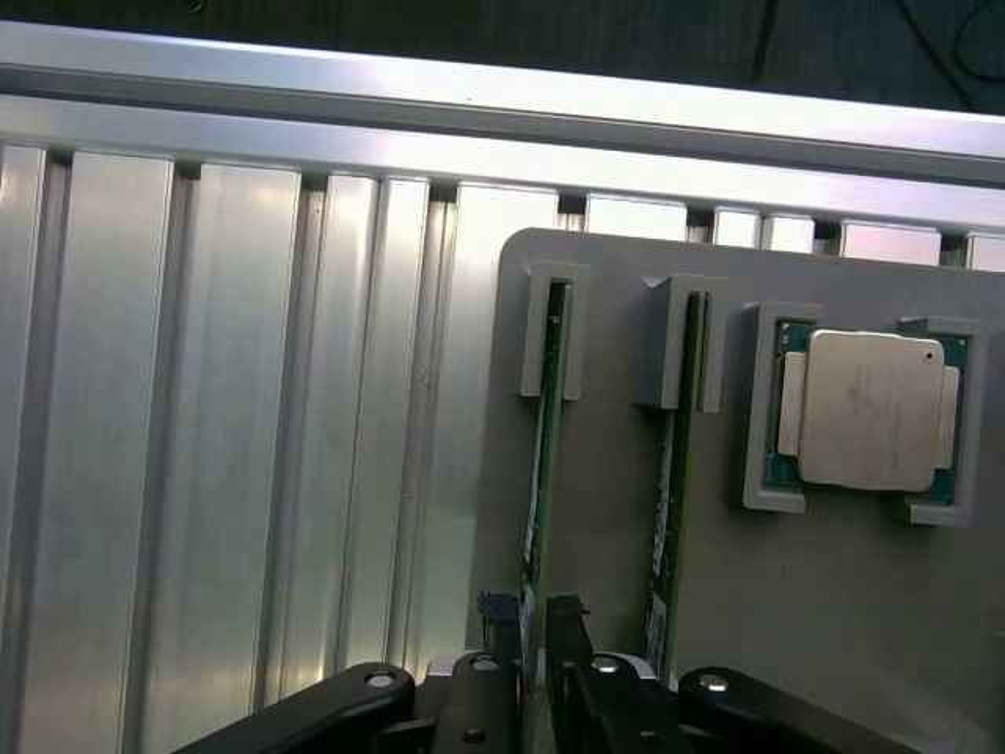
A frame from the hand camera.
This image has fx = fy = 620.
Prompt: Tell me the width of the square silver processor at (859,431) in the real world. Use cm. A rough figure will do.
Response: Roughly 5 cm

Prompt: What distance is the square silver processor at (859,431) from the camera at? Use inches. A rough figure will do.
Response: Roughly 7 in

